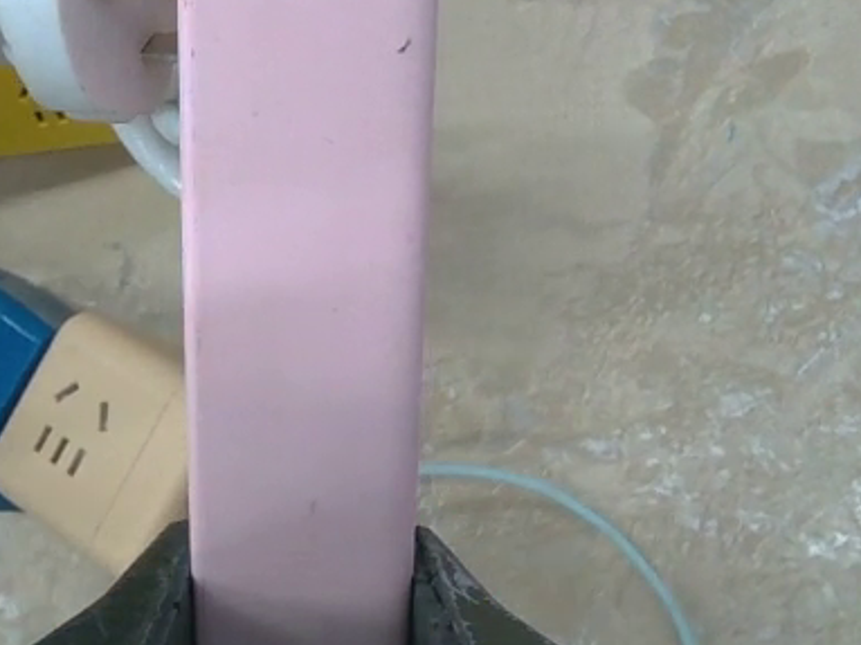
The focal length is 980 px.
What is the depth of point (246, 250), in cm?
10.7
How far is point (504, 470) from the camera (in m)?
0.28
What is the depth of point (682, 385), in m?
0.27
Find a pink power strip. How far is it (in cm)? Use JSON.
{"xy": [306, 237], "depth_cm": 10.7}
